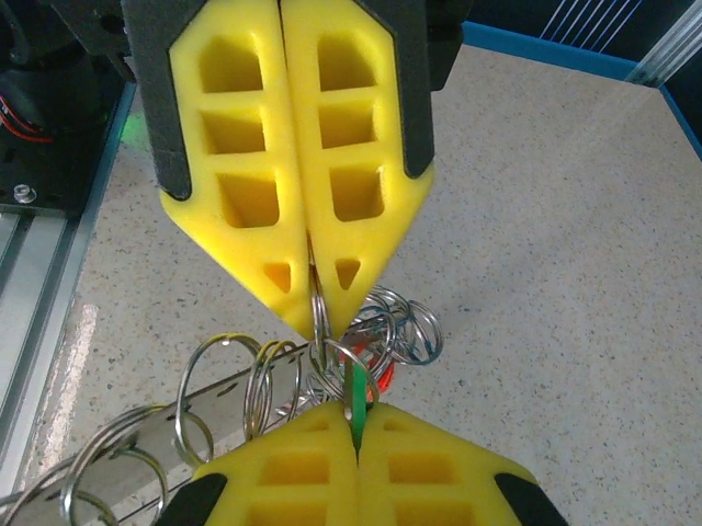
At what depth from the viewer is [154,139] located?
0.248 ft

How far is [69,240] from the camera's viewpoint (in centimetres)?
30.7

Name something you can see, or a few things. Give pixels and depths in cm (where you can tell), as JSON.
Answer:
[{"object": "red key", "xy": [385, 379]}, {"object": "green key", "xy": [357, 397], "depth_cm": 8.5}]

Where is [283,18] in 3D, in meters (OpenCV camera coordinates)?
(-0.012, -0.044, 0.075)

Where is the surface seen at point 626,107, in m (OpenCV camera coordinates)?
(0.388, -0.226, 0.601)

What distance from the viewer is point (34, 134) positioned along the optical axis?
0.322 m

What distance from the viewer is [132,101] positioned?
383 millimetres

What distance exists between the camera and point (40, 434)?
24.6 cm

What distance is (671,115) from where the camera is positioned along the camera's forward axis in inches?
24.57

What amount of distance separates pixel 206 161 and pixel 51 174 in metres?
0.316

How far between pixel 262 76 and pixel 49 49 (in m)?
0.276

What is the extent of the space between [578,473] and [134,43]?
37.3 cm

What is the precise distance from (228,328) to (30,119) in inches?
8.49

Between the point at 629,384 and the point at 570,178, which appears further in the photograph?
the point at 570,178

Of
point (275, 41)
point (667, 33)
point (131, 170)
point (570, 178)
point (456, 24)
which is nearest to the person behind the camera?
point (275, 41)

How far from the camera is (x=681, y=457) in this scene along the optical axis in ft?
1.136

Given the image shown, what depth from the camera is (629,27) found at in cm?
65.1

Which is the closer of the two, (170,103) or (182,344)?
(170,103)
